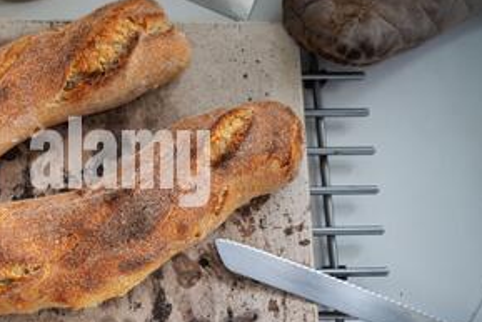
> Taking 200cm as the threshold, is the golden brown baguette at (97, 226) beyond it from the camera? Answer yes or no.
no
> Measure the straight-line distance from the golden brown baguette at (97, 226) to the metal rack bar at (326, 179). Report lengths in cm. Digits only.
21.9
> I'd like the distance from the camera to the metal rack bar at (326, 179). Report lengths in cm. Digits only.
92.2
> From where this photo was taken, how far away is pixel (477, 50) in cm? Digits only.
97.8
